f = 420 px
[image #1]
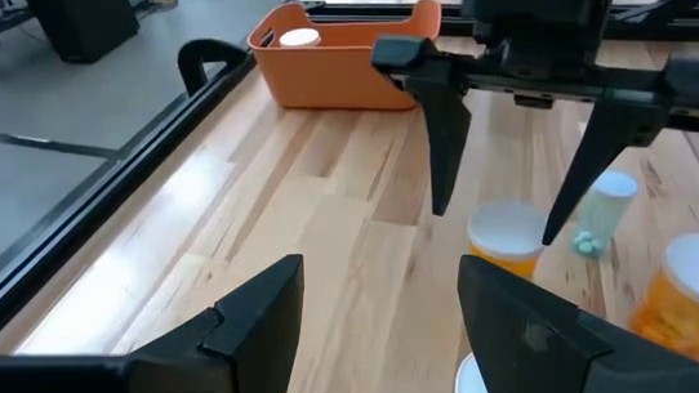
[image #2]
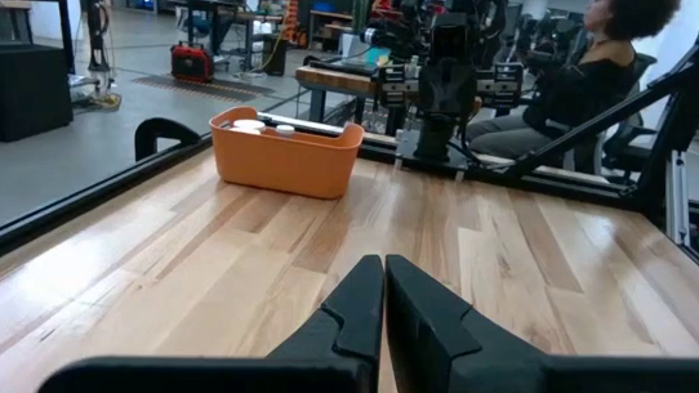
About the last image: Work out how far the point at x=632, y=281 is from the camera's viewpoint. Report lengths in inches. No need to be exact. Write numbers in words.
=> eighteen inches
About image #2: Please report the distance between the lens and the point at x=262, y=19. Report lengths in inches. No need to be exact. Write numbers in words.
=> two hundred two inches
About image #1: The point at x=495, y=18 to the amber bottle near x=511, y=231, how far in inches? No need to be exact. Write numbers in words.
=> four inches
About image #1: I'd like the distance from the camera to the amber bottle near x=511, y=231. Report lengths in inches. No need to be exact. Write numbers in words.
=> nine inches
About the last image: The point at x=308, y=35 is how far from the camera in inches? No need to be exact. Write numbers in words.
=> two hundred eighteen inches
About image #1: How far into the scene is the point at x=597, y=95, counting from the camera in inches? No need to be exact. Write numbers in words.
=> nine inches
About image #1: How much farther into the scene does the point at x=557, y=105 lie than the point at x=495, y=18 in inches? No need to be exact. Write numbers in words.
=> nine inches
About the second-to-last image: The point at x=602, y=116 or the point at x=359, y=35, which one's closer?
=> the point at x=602, y=116
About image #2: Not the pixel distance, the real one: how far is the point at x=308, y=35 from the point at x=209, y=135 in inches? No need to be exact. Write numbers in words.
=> two hundred seven inches
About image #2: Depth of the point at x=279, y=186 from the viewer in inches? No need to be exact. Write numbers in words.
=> twenty-two inches
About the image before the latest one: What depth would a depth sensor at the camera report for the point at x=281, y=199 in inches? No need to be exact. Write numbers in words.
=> fifteen inches
